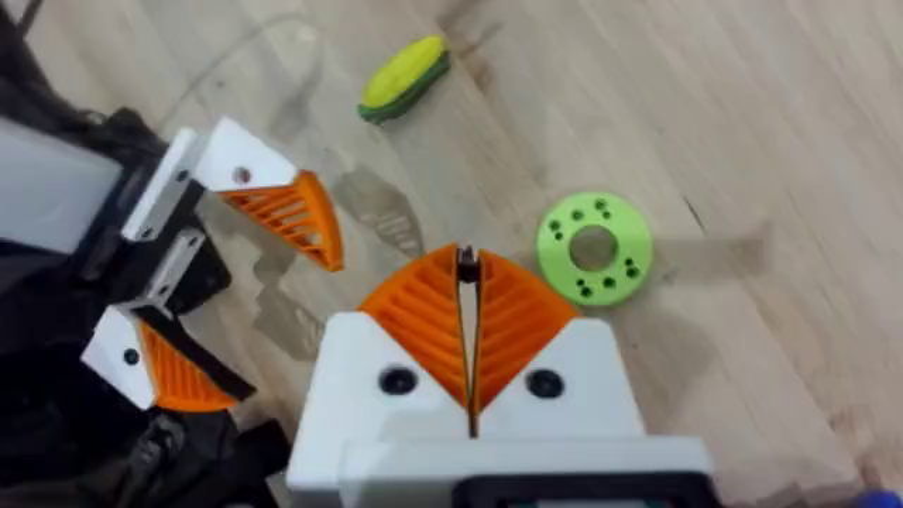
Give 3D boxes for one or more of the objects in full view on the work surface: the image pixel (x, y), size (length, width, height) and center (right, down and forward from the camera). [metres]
green plastic ring: [631, 265], [0.088, 0.085, 0.020], [0.113, -0.005, 0.411] m
yellow green toy corn: [407, 76], [0.089, 0.036, 0.029], [-0.038, -0.145, 0.434] m

